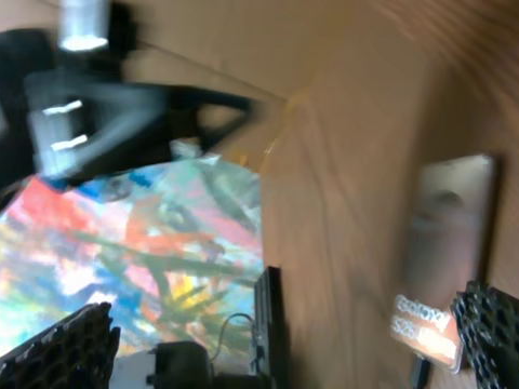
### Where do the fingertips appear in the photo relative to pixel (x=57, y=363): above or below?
In the photo, the fingertips are above pixel (x=57, y=363).

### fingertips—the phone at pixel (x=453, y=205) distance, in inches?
Straight-line range from the fingertips to the phone at pixel (x=453, y=205): 9.7 inches.

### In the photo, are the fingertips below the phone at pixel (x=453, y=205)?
Yes.

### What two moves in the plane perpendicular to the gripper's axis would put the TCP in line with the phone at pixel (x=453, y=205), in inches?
The alignment correction needed for the phone at pixel (x=453, y=205) in the gripper frame is 5.9 inches right and 2.3 inches down.

